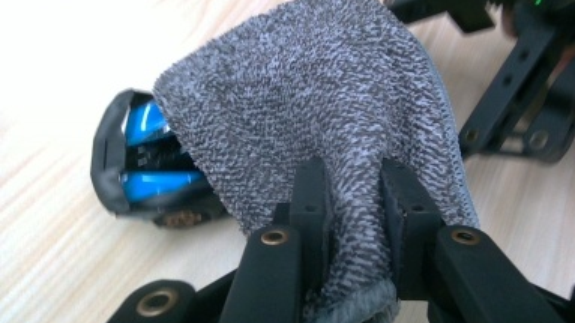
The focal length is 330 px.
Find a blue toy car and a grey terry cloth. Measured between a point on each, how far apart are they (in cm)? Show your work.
Blue toy car: pixel (150, 185), depth ≈ 14.1 cm
Grey terry cloth: pixel (314, 83), depth ≈ 11.5 cm
Gap across the image ≈ 8.1 cm
Depth gap = 14.1 − 11.5 = 2.6 cm
Distance = √(gap across the image² + depth gap²) = √(8.1² + 2.6²) = 8.5 cm
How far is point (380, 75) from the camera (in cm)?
10.7
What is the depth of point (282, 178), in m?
0.116
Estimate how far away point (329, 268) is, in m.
0.082
